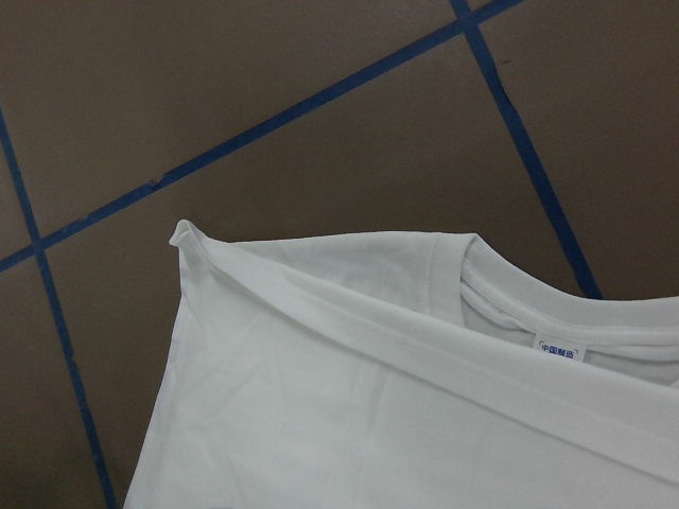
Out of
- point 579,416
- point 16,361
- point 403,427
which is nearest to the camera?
point 579,416

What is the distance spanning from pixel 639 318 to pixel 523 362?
0.07 m

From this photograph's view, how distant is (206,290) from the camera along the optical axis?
0.37m

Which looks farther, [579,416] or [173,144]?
[173,144]

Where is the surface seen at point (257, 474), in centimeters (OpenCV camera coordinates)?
(-6.0, 15.8, 35.0)

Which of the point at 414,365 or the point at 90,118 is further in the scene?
the point at 90,118

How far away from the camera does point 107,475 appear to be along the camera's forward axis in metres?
0.39

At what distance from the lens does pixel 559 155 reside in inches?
12.34

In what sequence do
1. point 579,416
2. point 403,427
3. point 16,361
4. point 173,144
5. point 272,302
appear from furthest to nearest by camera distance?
point 16,361, point 173,144, point 272,302, point 403,427, point 579,416

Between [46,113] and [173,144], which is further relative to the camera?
[46,113]

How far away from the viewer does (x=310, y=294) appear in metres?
0.35

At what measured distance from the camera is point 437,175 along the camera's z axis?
0.33m

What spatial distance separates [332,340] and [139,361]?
0.16 meters

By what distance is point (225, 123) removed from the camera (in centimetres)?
37.5

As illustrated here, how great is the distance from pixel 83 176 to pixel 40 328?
0.13 metres

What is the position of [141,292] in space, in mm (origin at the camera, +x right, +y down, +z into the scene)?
(-157, 31, 386)

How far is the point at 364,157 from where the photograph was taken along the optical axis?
347mm

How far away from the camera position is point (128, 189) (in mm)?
395

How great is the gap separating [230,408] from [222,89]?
24.1cm

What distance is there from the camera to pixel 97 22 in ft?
1.36

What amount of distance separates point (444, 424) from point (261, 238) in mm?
182

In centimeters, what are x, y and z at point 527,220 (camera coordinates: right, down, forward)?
(12.1, -2.1, 31.7)

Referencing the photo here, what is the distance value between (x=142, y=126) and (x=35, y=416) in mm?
256
